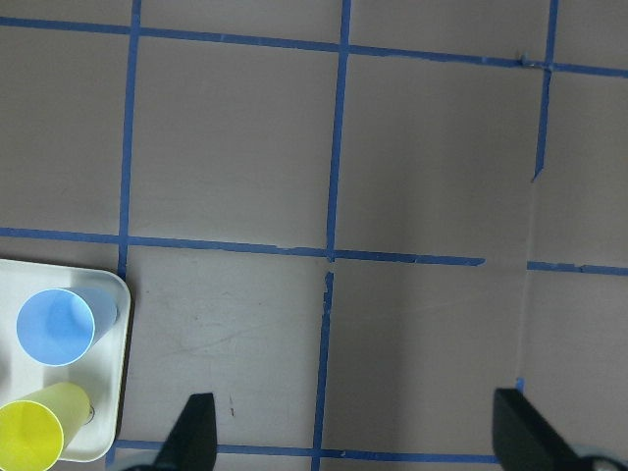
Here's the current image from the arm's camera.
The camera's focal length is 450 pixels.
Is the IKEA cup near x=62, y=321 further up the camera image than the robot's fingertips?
yes
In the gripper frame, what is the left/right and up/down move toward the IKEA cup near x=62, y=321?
27.8 centimetres left, 6.3 centimetres down
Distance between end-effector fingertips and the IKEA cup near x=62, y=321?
41.9 centimetres
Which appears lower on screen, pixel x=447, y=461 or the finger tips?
pixel x=447, y=461
